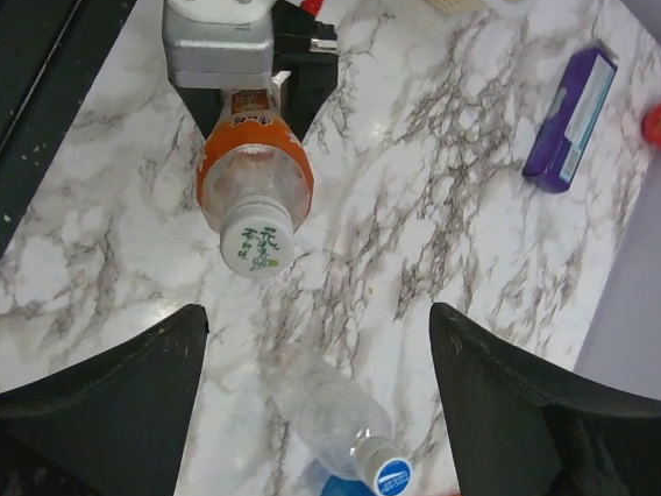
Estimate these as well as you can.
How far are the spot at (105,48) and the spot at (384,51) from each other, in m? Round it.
Roughly 0.28 m.
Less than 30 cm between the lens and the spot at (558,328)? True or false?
False
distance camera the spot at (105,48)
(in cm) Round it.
It's roughly 40 cm from the lens.
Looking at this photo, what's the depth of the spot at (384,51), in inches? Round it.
Close to 20 in.
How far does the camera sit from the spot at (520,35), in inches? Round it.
I'd say 23 in.
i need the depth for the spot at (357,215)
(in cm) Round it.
It's about 50 cm away.
